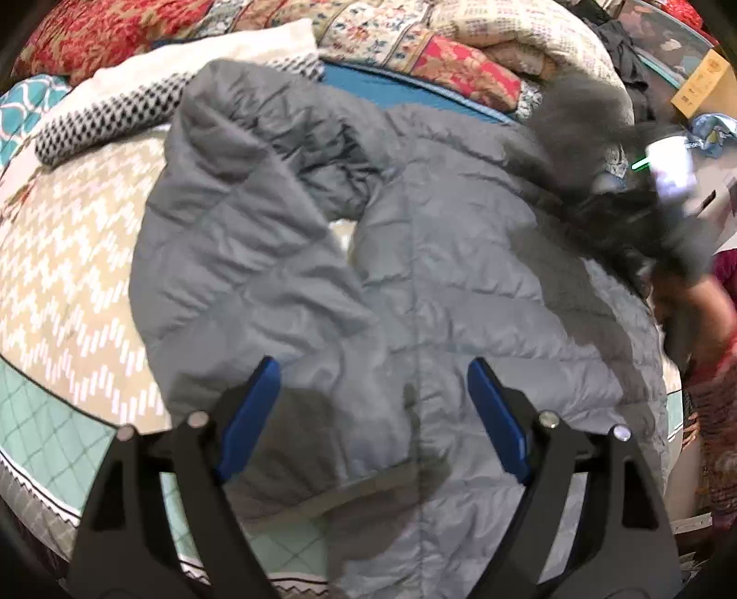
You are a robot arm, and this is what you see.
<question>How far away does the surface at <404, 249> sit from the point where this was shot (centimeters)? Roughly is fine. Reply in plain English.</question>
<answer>The surface at <404, 249> lies at roughly 21 cm from the camera.</answer>
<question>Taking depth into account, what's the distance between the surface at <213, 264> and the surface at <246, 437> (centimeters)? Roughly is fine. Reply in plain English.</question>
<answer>Measured point to point, the surface at <213, 264> and the surface at <246, 437> are 10 cm apart.</answer>
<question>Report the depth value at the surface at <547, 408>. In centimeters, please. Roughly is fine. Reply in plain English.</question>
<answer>The surface at <547, 408> appears at a camera distance of 18 cm.</answer>
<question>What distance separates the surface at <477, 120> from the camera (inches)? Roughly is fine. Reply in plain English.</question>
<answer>The estimated depth of the surface at <477, 120> from the camera is 13 in.</answer>
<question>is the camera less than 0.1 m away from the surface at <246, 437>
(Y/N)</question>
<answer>Y.</answer>
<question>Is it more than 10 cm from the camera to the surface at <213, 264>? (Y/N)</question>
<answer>Y.</answer>
